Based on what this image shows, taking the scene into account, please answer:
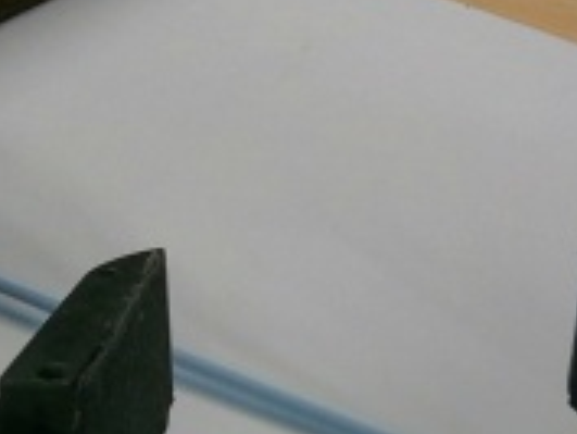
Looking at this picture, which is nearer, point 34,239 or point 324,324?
point 324,324

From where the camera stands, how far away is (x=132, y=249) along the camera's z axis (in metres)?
0.301

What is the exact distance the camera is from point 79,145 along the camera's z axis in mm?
355

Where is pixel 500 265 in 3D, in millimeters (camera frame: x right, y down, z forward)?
(85, 20, 281)

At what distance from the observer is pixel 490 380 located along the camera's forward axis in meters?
0.243

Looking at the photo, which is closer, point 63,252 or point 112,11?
point 63,252

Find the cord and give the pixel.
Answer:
[308,416]

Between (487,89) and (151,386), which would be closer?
(151,386)

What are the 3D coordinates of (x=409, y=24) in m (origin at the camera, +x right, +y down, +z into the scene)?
(0.071, -0.112, 0.417)

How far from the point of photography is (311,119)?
1.177 ft

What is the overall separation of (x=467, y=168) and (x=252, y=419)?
0.156 meters

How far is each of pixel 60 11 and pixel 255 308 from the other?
0.274 metres

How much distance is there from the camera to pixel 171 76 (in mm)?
394

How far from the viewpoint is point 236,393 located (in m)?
0.247

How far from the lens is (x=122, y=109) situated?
375 mm

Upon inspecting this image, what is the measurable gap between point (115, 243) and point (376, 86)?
0.160m

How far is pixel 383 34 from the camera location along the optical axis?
0.411 m

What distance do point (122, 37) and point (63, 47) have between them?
3.4 cm
